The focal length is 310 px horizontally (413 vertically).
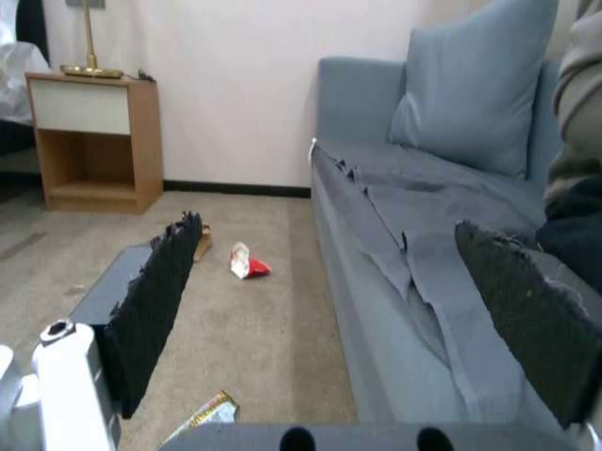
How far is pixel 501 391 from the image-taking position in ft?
0.835

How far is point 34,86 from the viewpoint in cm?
122.1

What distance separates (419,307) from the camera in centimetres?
35.8

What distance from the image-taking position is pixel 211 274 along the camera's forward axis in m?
1.045

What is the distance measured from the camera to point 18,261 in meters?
1.012

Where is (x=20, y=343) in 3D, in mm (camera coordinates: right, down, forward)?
(-673, 213, 731)

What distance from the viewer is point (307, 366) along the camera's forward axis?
0.751 metres

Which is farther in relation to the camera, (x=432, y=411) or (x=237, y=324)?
(x=237, y=324)

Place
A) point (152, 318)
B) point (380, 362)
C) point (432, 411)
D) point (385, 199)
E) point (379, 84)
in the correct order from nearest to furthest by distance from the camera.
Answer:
point (152, 318), point (432, 411), point (380, 362), point (385, 199), point (379, 84)

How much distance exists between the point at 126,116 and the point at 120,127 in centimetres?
4.3

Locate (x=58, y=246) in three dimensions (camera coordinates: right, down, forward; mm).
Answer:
(-886, 59, 1106)

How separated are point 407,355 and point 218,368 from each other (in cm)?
51.4

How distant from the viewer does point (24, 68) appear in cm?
131.6

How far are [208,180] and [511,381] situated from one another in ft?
5.353

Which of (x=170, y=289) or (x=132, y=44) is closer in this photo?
(x=170, y=289)

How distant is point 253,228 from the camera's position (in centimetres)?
137.8

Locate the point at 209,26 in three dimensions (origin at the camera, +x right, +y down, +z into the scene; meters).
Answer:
(-0.462, -0.748, 1.533)

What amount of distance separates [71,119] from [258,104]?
2.724 feet

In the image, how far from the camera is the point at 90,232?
3.994ft

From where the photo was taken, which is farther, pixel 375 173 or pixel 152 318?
pixel 375 173

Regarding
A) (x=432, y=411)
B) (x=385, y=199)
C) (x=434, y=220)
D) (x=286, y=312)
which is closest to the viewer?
(x=432, y=411)

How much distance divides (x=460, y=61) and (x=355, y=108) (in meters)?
0.510

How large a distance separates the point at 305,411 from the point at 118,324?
2.100 ft
